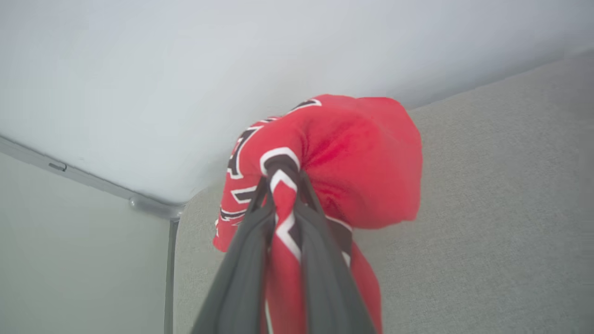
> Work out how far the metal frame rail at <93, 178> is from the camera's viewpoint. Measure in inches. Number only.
23.2
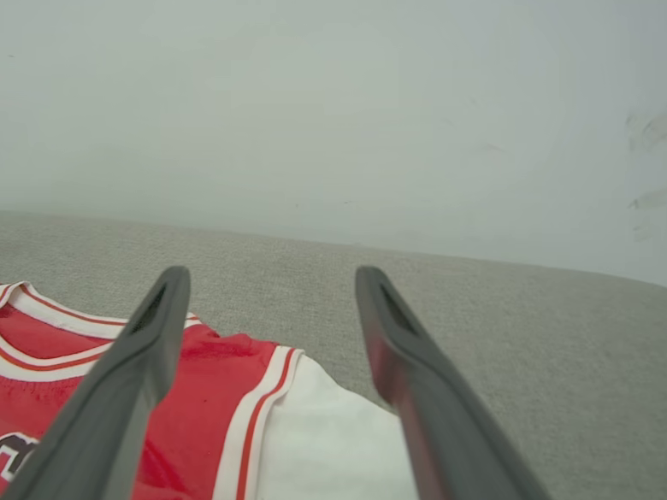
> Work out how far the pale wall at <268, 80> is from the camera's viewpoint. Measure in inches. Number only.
20.9
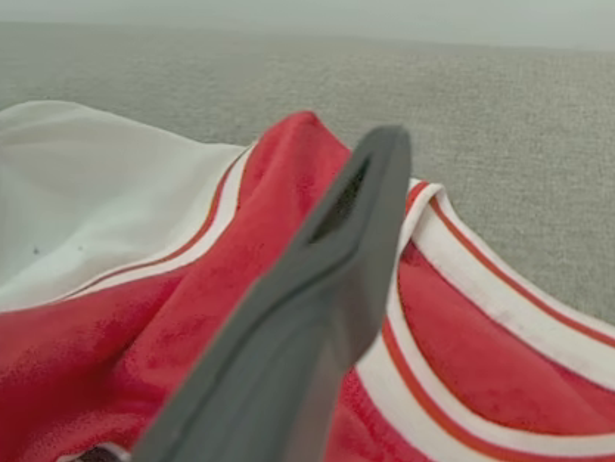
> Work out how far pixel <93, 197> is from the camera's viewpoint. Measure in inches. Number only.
12.2
